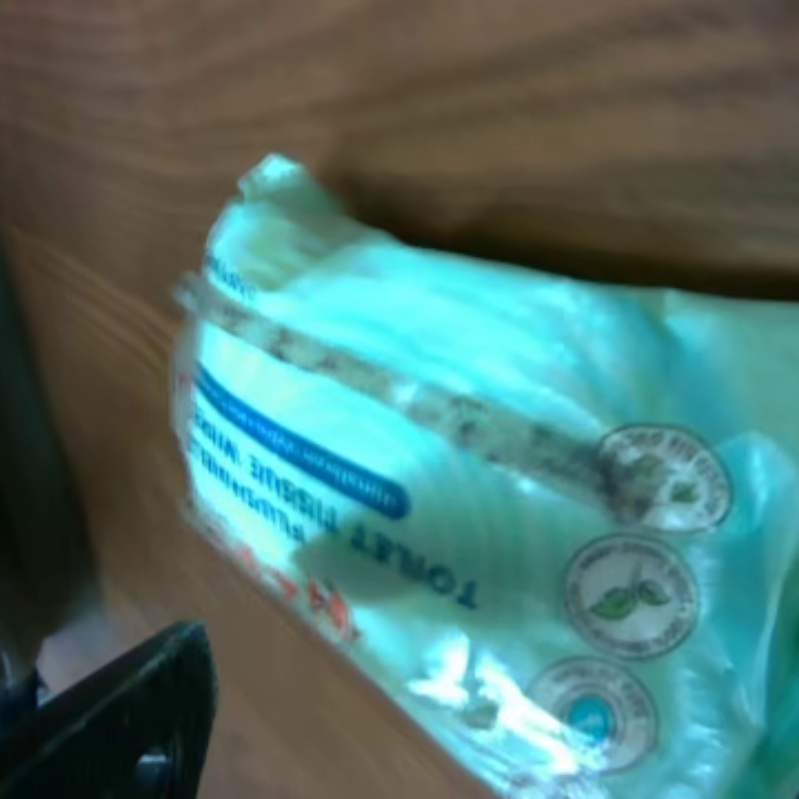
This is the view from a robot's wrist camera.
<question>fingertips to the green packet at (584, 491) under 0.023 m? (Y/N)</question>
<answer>N</answer>
